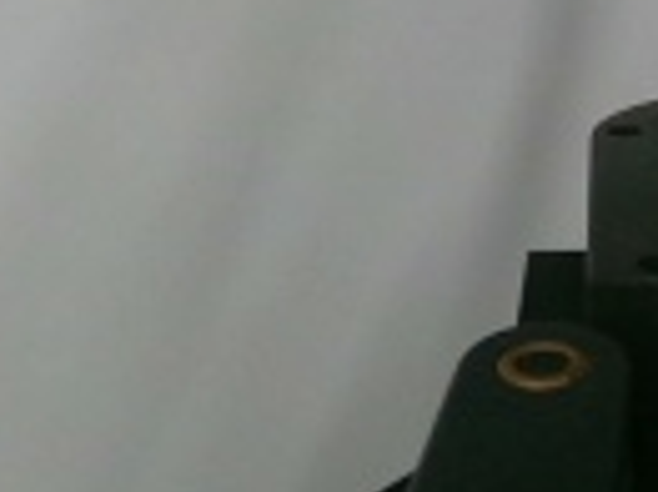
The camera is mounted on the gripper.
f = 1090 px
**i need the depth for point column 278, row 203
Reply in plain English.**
The camera is separated from point column 278, row 203 by 0.170 meters.

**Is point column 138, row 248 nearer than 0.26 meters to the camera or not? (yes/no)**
yes

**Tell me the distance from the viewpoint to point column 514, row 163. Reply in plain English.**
The z-distance from the camera to point column 514, row 163 is 0.162 meters.

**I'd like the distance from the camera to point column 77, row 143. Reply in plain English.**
Seen from the camera, point column 77, row 143 lies at a depth of 0.178 meters.

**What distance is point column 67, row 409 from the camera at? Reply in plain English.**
The distance from the camera to point column 67, row 409 is 0.174 meters.

